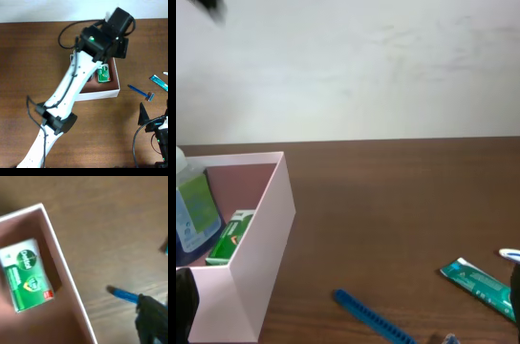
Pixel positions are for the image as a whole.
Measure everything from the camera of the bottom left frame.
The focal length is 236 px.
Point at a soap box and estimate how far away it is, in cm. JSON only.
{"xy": [27, 276], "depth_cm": 31.8}
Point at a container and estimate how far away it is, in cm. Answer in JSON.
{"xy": [61, 262], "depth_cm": 27.7}
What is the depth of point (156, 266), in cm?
37.2
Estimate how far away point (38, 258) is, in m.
0.325
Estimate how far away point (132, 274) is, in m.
0.366
